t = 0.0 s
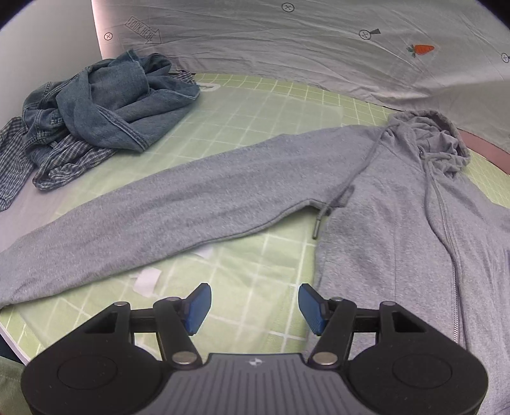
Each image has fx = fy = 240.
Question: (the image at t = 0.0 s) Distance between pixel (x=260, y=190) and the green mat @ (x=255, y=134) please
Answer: Around 12.5 centimeters.

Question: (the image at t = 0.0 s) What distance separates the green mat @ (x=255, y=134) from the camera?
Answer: Around 34.5 centimeters.

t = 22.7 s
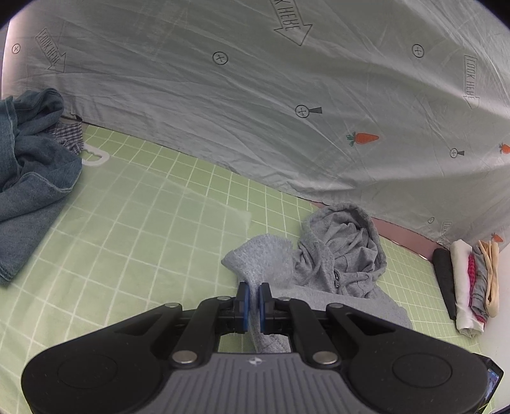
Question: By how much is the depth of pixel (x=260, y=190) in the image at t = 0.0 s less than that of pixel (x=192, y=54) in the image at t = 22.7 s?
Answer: 6.8 centimeters.

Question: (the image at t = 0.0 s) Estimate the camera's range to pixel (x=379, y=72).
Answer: Around 41.7 centimeters.

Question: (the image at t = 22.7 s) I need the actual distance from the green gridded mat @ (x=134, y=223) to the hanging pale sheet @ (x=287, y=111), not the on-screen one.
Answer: Around 34.2 centimeters.

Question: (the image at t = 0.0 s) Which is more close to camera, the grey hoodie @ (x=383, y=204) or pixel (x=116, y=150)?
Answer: The grey hoodie @ (x=383, y=204).

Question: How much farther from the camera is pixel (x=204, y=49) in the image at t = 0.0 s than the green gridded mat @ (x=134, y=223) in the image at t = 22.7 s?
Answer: 20.0 centimeters.

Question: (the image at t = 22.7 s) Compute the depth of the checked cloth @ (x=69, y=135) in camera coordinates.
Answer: Around 32.3 centimeters.

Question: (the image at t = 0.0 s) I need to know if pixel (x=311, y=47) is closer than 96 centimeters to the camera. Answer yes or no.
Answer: Yes.

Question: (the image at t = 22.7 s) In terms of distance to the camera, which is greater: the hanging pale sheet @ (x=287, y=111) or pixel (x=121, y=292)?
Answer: The hanging pale sheet @ (x=287, y=111).

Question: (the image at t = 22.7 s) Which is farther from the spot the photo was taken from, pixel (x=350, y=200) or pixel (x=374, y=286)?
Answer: Pixel (x=350, y=200).

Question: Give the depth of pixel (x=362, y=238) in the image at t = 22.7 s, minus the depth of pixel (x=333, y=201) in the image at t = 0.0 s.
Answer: 22.2 centimeters.

